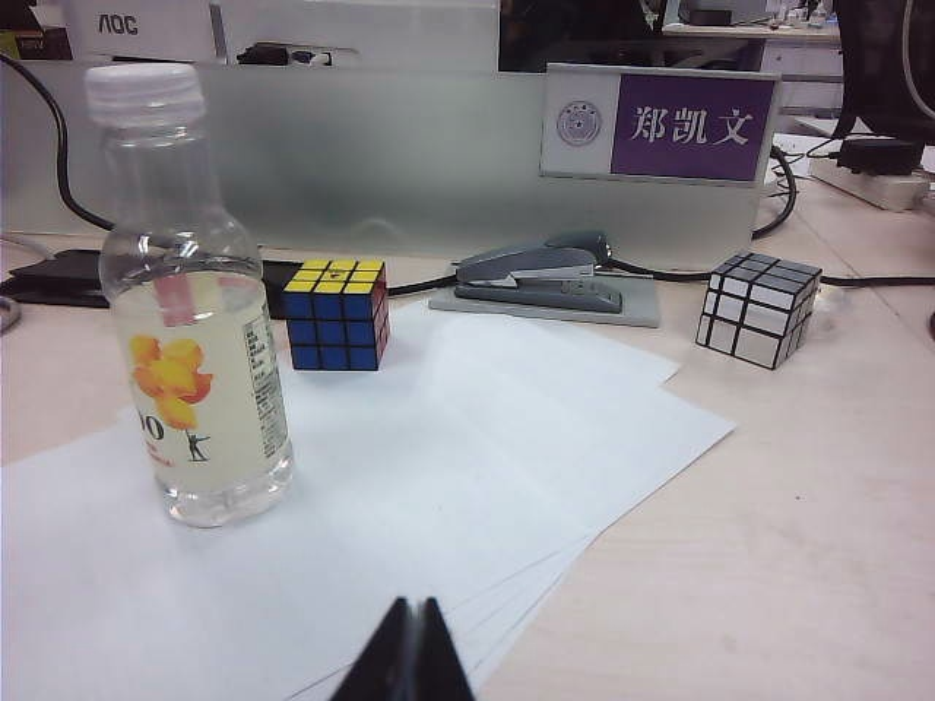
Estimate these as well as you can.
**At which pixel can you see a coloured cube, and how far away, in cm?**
(x=338, y=310), 42.4cm

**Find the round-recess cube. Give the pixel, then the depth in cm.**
can't see any round-recess cube

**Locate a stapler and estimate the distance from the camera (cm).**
(x=541, y=276), 52.6cm

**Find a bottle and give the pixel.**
(x=192, y=313)

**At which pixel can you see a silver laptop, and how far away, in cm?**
not in frame

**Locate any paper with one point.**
(x=425, y=484)

